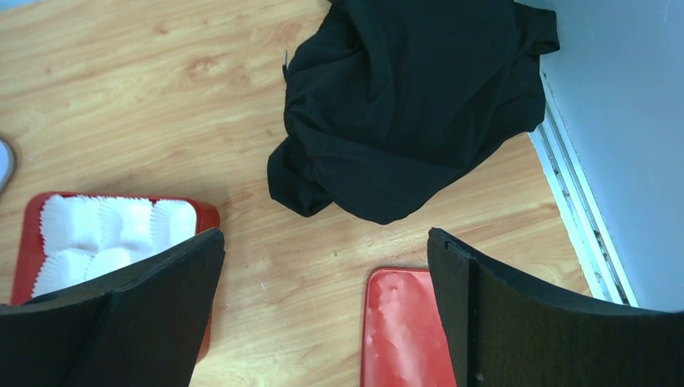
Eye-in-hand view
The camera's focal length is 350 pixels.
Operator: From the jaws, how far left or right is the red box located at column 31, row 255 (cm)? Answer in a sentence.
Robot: The arm's lateral step to align the jaws with the red box located at column 31, row 255 is 32.3 cm to the left.
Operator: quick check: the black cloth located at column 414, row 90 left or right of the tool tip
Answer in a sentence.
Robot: Relative to the gripper, the black cloth located at column 414, row 90 is on the right.
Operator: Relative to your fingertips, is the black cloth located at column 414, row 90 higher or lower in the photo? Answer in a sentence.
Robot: In the photo, the black cloth located at column 414, row 90 appears higher than the fingertips.
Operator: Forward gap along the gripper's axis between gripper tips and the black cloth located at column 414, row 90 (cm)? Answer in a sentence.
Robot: Measured along the approach axis, the fingertips are short of the black cloth located at column 414, row 90 by 25.2 cm.
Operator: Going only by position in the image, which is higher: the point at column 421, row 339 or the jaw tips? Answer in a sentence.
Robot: The jaw tips are higher in the image.
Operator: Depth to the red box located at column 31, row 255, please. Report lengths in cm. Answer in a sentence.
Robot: Relative to the camera, the red box located at column 31, row 255 sits at a depth of 36.7 cm.
